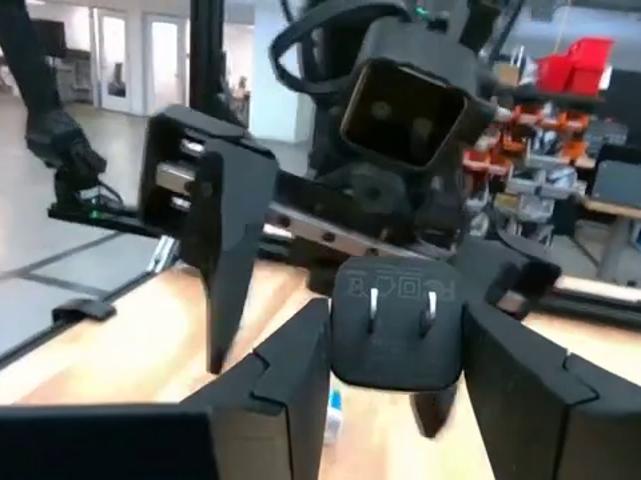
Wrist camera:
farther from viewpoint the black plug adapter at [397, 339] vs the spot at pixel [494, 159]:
spot at pixel [494, 159]
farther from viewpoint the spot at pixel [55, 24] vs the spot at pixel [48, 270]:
spot at pixel [55, 24]
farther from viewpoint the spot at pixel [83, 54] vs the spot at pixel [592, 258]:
spot at pixel [83, 54]
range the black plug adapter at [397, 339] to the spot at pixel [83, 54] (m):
5.66
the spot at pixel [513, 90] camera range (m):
1.92
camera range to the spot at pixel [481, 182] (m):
2.11
